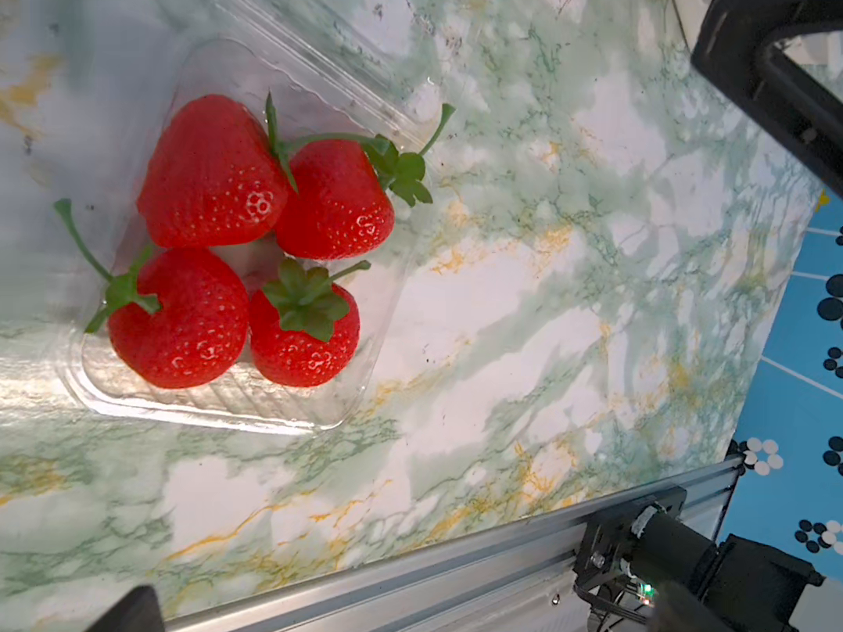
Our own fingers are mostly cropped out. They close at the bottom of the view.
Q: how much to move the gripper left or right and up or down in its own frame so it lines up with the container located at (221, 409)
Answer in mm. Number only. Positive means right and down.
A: [-66, 31]
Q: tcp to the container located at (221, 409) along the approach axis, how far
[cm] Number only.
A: 10
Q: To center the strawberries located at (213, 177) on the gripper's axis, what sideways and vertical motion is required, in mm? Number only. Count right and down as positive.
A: [-52, -54]
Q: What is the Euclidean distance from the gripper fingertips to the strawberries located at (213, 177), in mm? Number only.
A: 116
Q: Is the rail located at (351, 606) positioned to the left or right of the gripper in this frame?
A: left
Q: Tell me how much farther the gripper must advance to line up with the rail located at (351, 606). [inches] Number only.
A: 5
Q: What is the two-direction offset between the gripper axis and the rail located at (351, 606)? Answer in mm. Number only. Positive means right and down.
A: [-23, 168]
